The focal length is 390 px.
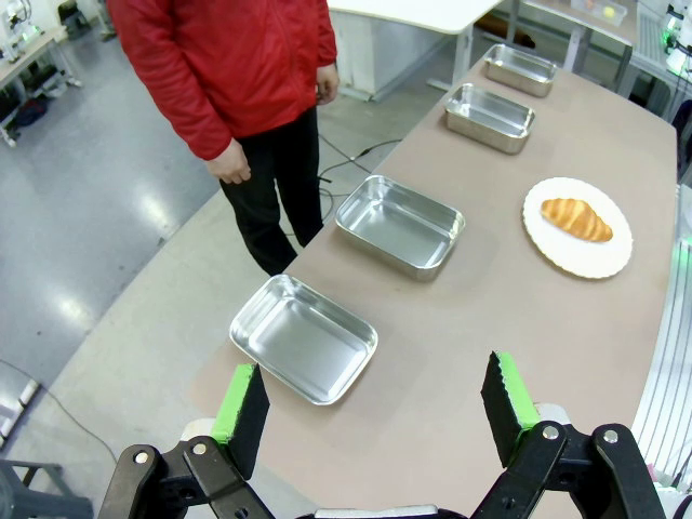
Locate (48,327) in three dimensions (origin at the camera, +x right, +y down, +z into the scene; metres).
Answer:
(-1.590, 0.329, 1.646)

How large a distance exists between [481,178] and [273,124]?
483 millimetres

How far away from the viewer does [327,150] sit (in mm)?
2082

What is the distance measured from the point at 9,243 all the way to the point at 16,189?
0.633 m

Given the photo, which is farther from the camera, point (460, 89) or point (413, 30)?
point (413, 30)

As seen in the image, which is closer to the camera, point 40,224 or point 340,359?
point 340,359

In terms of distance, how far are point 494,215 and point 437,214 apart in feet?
0.403

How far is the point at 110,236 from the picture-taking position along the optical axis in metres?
1.922

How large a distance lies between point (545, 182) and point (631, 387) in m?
0.404

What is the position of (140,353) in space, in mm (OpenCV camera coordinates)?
(-918, 389, 1551)

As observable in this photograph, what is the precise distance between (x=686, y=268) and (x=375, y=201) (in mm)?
805

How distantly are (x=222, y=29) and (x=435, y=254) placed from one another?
1.815ft

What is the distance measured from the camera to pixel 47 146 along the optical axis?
2.565 metres

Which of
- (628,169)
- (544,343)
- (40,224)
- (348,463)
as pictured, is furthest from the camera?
(40,224)

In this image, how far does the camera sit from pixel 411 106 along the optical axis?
224.4 cm

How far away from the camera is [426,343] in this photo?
547 millimetres

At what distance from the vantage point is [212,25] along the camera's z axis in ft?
1.929

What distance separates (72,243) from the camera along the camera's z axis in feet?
6.327

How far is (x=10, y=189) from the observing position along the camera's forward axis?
91.76 inches

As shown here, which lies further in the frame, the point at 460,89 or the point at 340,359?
the point at 460,89

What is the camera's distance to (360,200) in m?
0.645

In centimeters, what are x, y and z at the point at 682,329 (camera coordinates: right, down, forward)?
(75.2, 14.3, 63.6)

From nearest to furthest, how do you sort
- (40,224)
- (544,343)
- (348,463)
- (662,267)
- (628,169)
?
(348,463), (544,343), (662,267), (628,169), (40,224)
